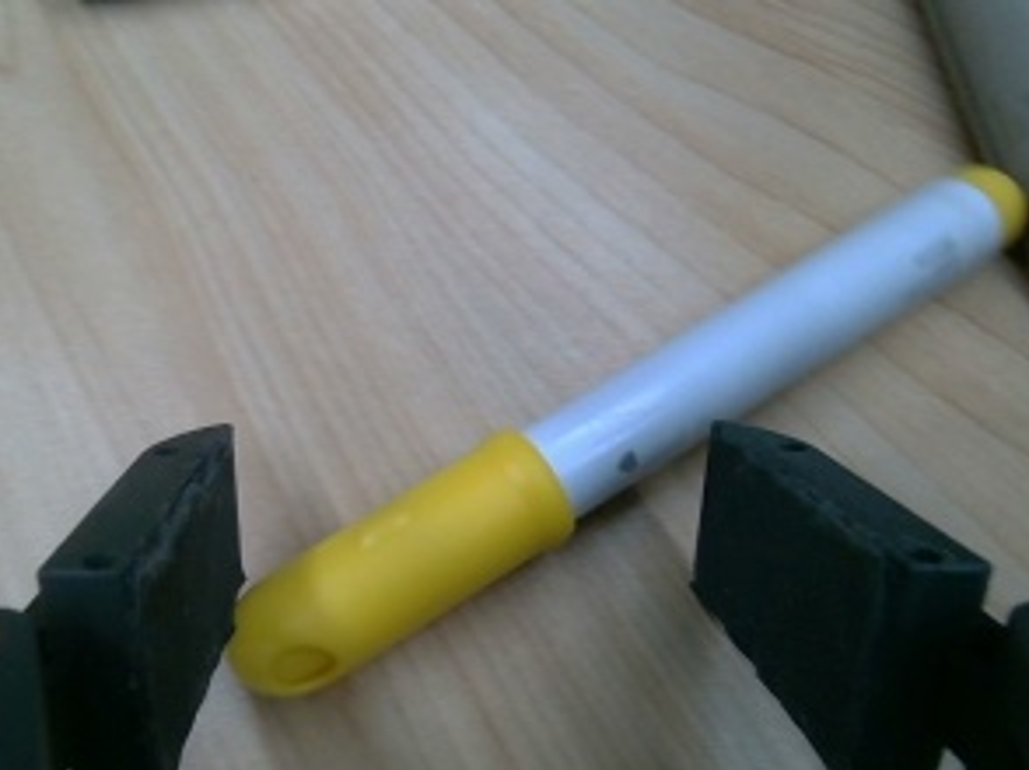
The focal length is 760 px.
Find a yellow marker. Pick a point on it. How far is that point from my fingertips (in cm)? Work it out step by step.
Where the fingertips would meet: at (465, 464), depth ≈ 11.2 cm
Yellow marker: at (495, 509), depth ≈ 10.0 cm
Forward = object depth - fingertip depth = 10.0 - 11.2 = -1.2 cm
Right of the fingertips ≈ 0.3 cm
Down from the fingertips ≈ 0.5 cm
Straight-line distance = sqrt(forward^2 + right^2 + down^2) = sqrt((-1.2)^2 + 0.3^2 + 0.5^2) = 1.3 cm
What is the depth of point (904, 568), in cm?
6.0
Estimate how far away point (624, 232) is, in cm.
13.2
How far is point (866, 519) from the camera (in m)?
0.067
